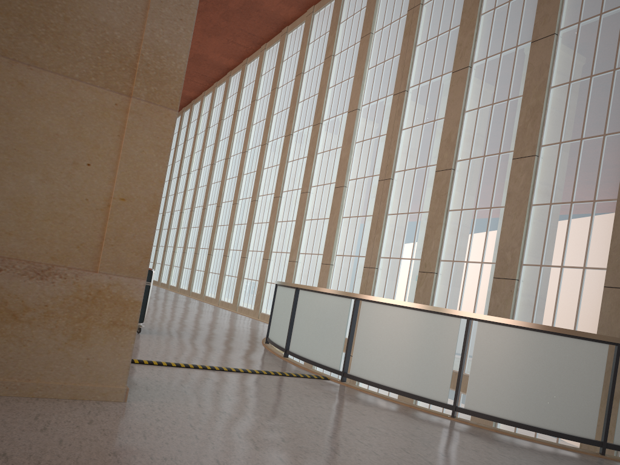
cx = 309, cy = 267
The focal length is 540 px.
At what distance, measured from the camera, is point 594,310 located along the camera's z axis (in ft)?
41.9

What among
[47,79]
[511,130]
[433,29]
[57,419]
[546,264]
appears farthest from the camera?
[433,29]

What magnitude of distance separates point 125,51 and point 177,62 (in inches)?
23.5

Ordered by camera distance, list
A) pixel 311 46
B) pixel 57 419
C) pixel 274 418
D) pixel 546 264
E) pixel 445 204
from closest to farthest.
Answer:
pixel 57 419 → pixel 274 418 → pixel 546 264 → pixel 445 204 → pixel 311 46

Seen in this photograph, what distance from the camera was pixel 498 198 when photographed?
628 inches

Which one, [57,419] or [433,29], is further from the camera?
[433,29]

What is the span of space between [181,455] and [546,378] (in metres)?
5.87

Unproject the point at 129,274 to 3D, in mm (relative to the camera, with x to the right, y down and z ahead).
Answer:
(-2115, 82, 6291)

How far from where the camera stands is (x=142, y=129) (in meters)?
6.28

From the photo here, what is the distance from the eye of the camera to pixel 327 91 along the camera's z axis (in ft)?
87.8

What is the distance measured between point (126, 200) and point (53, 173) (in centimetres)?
81

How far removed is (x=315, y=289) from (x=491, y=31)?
11.5 metres

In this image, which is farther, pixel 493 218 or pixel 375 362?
pixel 493 218

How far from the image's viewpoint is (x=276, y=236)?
2919cm

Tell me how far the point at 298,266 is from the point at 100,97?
2044cm

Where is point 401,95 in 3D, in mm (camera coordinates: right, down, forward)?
(3571, -6751, 20998)

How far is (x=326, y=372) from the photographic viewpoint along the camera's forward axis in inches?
885

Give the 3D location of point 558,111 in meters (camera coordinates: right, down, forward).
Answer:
(6.79, -4.28, 14.65)

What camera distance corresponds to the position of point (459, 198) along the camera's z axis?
57.1ft

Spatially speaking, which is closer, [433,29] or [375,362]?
[375,362]

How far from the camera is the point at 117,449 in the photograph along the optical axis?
4714 mm

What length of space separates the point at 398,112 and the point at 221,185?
20.0 metres

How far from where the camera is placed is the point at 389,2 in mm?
23218
